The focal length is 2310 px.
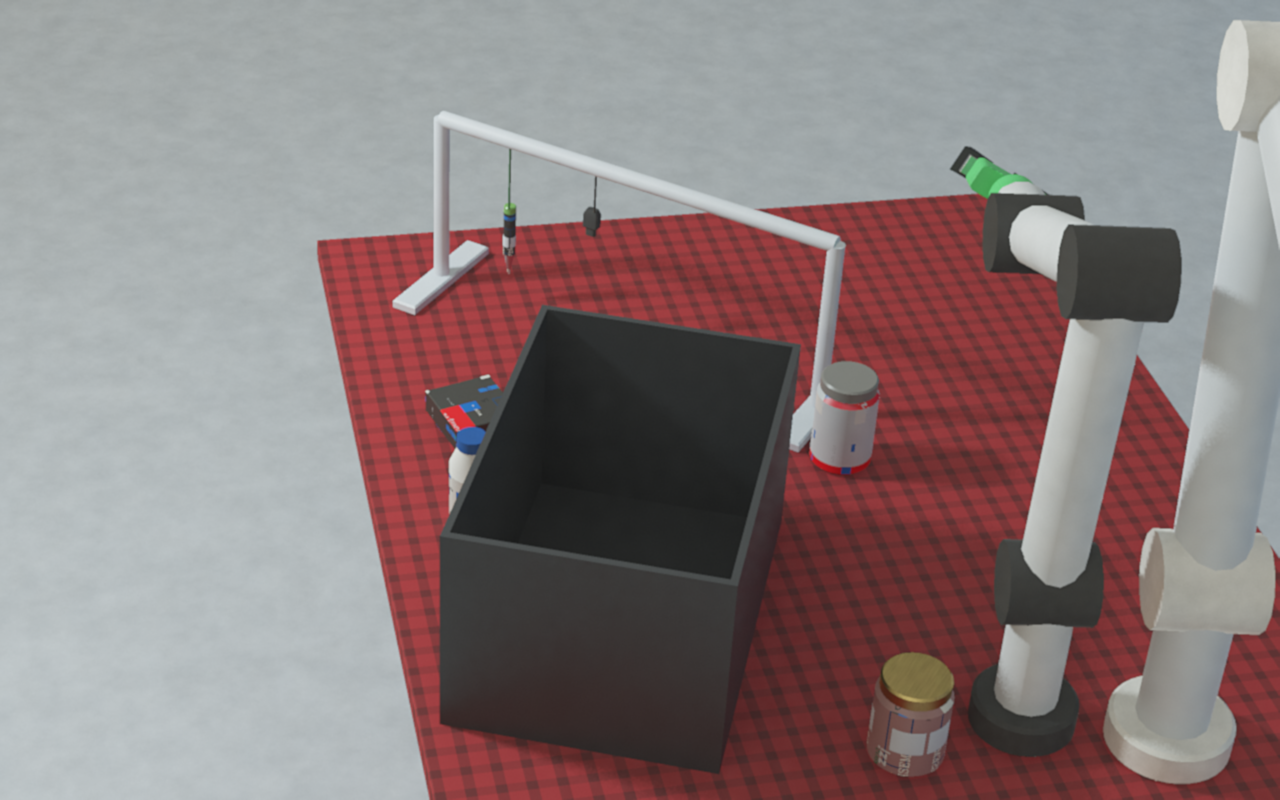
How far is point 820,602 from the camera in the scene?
7.491 feet

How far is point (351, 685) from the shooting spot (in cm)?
343.5

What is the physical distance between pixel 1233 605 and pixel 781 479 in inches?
19.00

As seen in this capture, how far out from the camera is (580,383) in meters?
2.330

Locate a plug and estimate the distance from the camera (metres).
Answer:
(591,221), 2.567 metres

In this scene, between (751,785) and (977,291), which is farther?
(977,291)

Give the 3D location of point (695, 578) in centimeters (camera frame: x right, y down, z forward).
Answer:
(4.7, 15.1, 195.8)

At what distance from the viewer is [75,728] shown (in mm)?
3331

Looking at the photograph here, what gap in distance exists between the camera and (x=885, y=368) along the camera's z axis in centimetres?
262.6

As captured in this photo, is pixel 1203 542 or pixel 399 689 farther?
pixel 399 689

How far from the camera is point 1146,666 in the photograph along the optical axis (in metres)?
2.095

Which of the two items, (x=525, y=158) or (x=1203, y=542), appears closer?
(x=1203, y=542)

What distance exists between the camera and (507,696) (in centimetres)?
207.8

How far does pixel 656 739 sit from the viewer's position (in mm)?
2071

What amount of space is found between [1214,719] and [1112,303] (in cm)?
50.4

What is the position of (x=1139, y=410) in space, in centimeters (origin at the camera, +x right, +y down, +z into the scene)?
(55.8, 1.2, 258.3)

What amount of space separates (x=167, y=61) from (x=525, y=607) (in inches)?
129.13

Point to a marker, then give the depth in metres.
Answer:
[509,234], 2.639 metres

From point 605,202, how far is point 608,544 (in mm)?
2354
